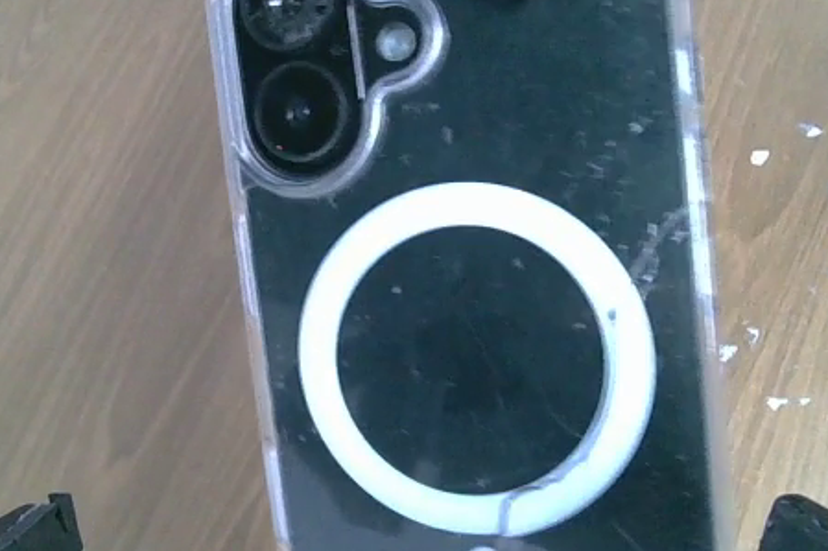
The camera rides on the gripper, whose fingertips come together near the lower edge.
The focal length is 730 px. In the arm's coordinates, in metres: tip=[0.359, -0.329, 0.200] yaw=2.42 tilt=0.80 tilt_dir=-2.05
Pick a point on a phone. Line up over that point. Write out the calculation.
Phone: at (469, 172)
Spot straight below the gripper: (449, 541)
Offset right in the picture ≈ 0.009 m
Offset up in the picture ≈ 0.055 m
Picture right, in the arm's axes = (cos(yaw), sin(yaw)) = (cos(2.42), sin(2.42)) = (-0.751, 0.661)
Picture up, in the arm's axes = (-sin(yaw), cos(yaw)) = (-0.661, -0.751)
Move = offset right × picture right + offset up × picture up = 0.009 × (-0.751, 0.661) + 0.055 × (-0.661, -0.751) = (-0.043, -0.035) m
Target = tip + move = (0.359, -0.329) + (-0.043, -0.035) = (0.316, -0.364) m
Length of the move = √((-0.043)² + (-0.035)²) = 0.055 m
Lined up before moving (within 0.02 m)? 0.055 ≥ 0.02, so no
